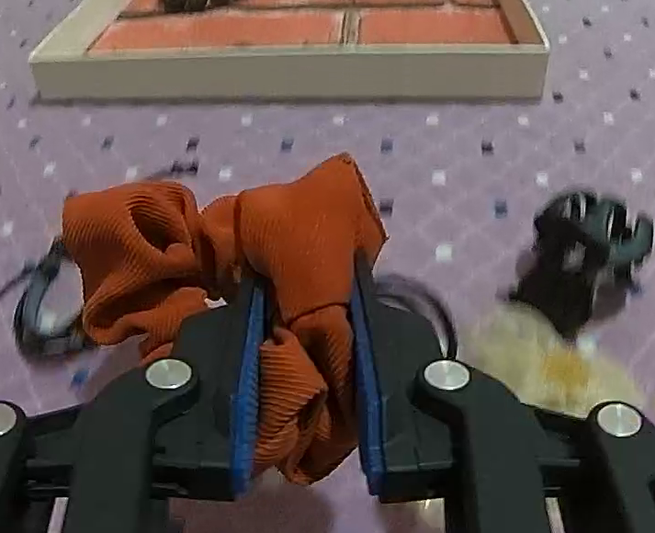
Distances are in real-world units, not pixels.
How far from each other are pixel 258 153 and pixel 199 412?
23.2 cm

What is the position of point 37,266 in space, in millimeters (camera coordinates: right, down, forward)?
(-133, 6, 241)

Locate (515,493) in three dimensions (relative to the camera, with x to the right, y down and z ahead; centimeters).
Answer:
(2.1, 2.7, 6.0)

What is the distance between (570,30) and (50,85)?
1.227ft

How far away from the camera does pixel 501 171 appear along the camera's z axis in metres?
0.273

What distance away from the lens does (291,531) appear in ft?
0.532

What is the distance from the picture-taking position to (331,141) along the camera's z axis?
0.976 ft

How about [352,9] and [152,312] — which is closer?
[152,312]

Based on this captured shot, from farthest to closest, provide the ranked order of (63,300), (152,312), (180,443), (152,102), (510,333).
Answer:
(152,102)
(63,300)
(510,333)
(152,312)
(180,443)

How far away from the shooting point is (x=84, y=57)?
12.47 inches

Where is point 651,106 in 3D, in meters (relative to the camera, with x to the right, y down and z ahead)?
(0.201, -0.086, 0.298)

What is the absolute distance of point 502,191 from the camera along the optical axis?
0.262 metres

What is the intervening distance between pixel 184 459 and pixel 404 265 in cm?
17.4

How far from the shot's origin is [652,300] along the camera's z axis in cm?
20.7

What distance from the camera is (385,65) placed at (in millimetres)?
304

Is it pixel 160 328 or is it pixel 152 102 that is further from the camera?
pixel 152 102

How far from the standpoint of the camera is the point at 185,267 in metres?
0.121

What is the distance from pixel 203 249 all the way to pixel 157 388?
0.172ft

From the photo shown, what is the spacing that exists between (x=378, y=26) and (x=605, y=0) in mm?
204

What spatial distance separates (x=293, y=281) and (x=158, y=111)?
25.9 cm

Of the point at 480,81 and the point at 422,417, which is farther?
the point at 480,81

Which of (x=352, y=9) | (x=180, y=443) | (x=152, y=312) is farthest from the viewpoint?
(x=352, y=9)

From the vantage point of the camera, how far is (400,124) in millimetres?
305
